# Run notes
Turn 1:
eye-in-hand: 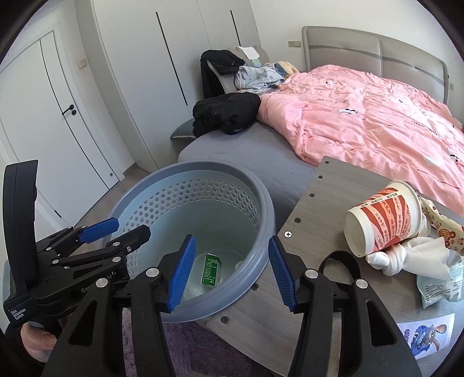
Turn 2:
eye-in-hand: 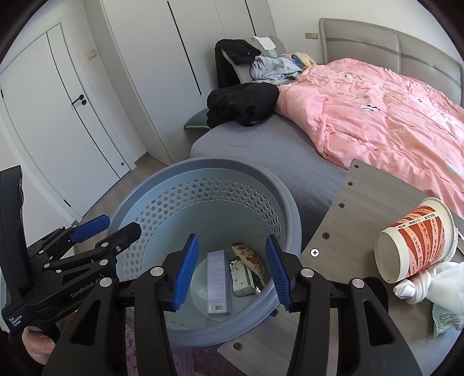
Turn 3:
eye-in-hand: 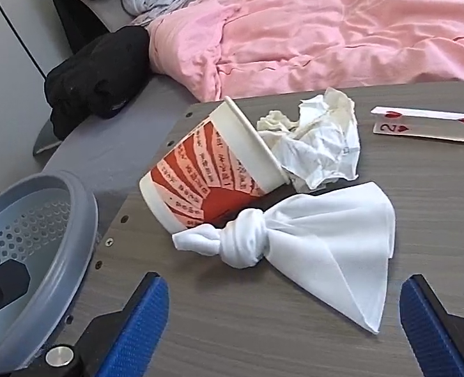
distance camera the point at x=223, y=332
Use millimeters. ~215 mm
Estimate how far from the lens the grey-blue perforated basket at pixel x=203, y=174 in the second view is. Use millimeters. ~298 mm
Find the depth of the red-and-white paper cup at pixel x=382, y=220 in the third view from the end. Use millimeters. ~122 mm
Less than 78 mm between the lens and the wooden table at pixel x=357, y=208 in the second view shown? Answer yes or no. no
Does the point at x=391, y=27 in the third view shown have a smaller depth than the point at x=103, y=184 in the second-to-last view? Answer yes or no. yes
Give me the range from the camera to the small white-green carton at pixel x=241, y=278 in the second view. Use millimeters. ~354 mm
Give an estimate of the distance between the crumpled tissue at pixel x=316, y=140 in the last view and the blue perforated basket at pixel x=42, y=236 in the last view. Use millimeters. ~391 mm
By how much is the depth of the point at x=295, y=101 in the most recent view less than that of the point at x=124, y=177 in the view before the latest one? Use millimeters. 1338 mm
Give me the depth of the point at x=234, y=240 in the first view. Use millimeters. ~395 mm
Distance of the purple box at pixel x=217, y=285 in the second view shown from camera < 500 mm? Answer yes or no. yes
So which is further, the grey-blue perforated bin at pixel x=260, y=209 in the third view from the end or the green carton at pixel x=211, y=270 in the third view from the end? the green carton
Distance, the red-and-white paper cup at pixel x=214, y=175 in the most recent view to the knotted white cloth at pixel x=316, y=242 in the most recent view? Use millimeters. ~72 mm
